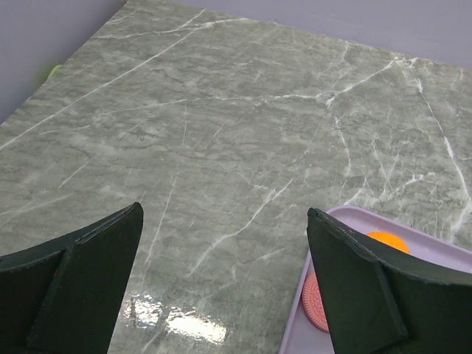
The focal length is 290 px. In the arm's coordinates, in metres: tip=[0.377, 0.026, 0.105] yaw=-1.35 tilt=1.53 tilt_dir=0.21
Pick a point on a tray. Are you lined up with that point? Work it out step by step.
Tray: at (304, 338)
Going straight down, the gripper lands at: (214, 272)
Offset right in the image: about 0.064 m
Offset up in the image: about -0.044 m
Image right, in the arm's axes = (cos(yaw), sin(yaw)) = (cos(-1.35), sin(-1.35)) = (0.219, -0.976)
Image up, in the arm's axes = (-sin(yaw), cos(yaw)) = (0.976, 0.219)
Move = offset right * image right + offset up * image up = 0.064 * (0.219, -0.976) + (-0.044) * (0.976, 0.219) = (-0.029, -0.072) m
Target = tip + move = (0.377, 0.026) + (-0.029, -0.072) = (0.348, -0.046) m
Distance to move = sqrt((-0.029)^2 + (-0.072)^2) = 0.078 m
Lined up (within 0.02 m)? 0.078 >= 0.02, so no
